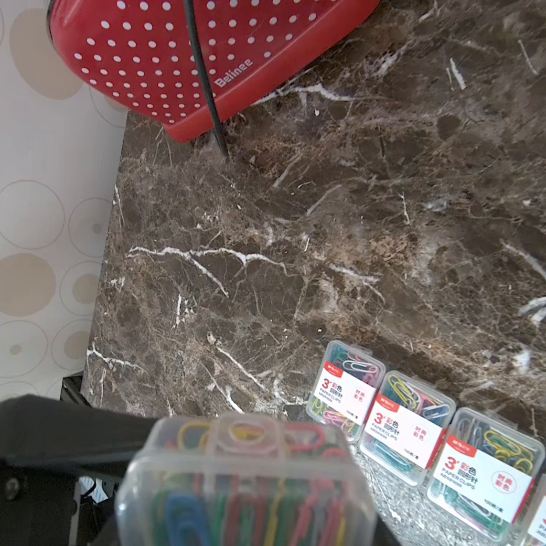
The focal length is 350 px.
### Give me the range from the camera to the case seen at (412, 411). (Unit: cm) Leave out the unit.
26.4

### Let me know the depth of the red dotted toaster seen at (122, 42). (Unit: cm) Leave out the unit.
29.7

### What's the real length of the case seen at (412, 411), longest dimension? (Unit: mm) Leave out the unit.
70

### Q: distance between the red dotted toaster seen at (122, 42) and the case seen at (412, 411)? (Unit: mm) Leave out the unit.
365

